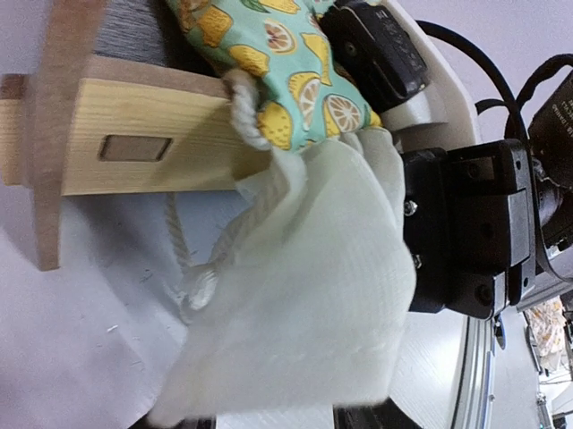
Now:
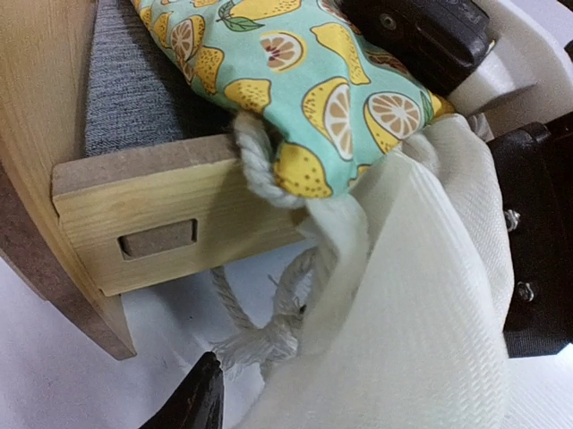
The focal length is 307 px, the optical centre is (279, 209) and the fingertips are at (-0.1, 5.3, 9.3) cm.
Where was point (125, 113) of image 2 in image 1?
[124, 36]
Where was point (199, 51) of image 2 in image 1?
[207, 8]
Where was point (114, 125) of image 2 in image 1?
[113, 42]
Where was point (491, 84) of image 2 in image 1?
[413, 115]
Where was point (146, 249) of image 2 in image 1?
[120, 155]
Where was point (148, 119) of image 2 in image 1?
[142, 47]
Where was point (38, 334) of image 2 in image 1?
out of view
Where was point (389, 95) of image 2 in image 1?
[343, 99]
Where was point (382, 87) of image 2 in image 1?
[339, 91]
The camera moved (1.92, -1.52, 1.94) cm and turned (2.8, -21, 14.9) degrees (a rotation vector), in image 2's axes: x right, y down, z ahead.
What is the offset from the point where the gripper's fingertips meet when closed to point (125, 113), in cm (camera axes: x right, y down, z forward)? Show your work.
Match in image 1: (124, 36)
Lens distortion: too large to triangulate
Estimated depth ≈ 9.9 cm
Right of the camera ≈ -5.6 cm
Down from the camera ≈ -3.5 cm
From the fingertips = (right, down, depth) - fingertips = (-5.6, -3.5, 9.9) - (-0.1, 5.3, 9.3) = (-5.5, -8.8, 0.6) cm
Would the fingertips close on that exact spot? no
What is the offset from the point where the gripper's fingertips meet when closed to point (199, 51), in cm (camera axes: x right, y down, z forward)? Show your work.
Match in image 1: (207, 8)
Lens distortion: too large to triangulate
Estimated depth ≈ 9.2 cm
Right of the camera ≈ -2.7 cm
Down from the camera ≈ -5.3 cm
From the fingertips = (right, down, depth) - fingertips = (-2.7, -5.3, 9.2) - (-0.1, 5.3, 9.3) = (-2.6, -10.6, -0.1) cm
Would the fingertips close on that exact spot? no
